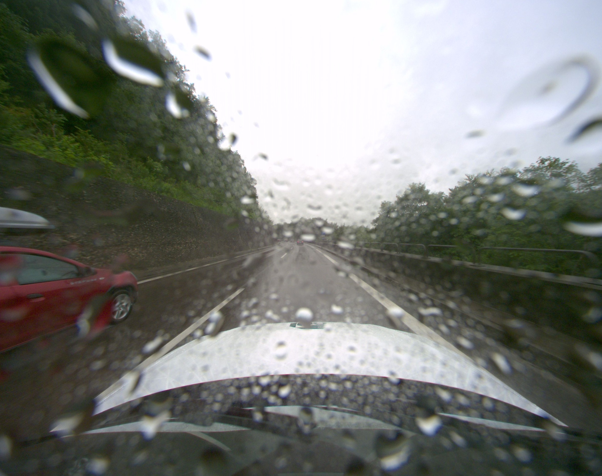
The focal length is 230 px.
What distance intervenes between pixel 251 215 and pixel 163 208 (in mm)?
27367

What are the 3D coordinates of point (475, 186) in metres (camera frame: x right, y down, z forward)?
(23.88, -6.90, 31.56)

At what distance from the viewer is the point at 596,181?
12.5 metres

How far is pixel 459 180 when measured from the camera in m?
34.8

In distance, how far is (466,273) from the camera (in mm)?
4871

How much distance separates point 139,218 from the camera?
11.0m

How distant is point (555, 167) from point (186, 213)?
2329cm

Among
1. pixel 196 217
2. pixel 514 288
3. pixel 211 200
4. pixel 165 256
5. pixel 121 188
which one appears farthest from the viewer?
pixel 211 200

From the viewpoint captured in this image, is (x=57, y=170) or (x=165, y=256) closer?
(x=57, y=170)

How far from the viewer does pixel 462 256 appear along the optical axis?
26.0 meters

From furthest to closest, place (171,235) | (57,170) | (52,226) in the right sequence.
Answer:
(171,235) > (57,170) > (52,226)

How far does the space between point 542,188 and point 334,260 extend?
15268mm

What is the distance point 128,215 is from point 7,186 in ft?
13.8

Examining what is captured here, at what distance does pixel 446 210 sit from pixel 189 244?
89.3ft

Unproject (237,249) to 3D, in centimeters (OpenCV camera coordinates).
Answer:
(-767, 138, 2544)

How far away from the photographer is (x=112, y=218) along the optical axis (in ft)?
31.0

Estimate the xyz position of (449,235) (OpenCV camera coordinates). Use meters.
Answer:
(20.70, -0.15, 32.30)

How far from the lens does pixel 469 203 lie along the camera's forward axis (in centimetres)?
2586

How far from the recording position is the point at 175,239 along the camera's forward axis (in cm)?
1334

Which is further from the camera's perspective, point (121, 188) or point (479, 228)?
point (479, 228)

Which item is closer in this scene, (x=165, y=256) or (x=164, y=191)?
(x=165, y=256)

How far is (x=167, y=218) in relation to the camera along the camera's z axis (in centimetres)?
1327

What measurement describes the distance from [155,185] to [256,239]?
838 inches
